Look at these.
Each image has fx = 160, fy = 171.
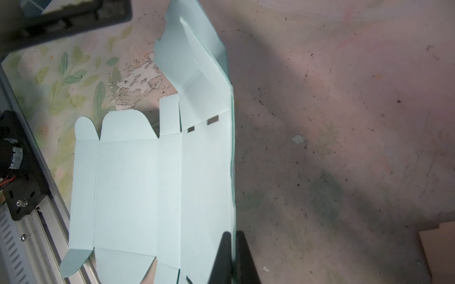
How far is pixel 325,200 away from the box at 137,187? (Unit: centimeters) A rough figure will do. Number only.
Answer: 22
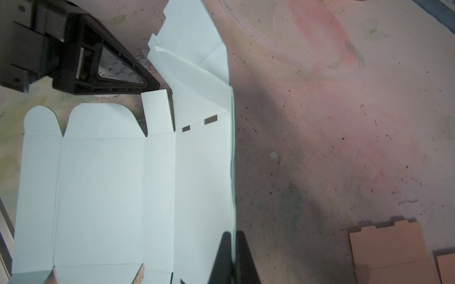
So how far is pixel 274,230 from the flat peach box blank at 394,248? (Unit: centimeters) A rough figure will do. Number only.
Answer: 15
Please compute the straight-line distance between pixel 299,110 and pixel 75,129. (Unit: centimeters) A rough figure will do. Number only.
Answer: 32
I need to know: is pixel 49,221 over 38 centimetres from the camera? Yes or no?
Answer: no
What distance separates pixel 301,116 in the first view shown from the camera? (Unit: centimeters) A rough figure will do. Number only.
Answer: 19
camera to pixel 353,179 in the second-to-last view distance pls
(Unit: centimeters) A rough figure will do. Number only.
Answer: 17
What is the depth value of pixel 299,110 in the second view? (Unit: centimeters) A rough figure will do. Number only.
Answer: 24
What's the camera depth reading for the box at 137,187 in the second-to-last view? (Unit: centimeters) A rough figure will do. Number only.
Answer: 21
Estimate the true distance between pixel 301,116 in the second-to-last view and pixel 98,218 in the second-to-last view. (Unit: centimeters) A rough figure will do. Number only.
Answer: 29
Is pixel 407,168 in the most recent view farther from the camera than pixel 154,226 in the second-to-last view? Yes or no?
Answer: yes
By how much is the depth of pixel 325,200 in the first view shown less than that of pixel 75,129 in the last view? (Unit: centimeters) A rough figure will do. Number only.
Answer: 5
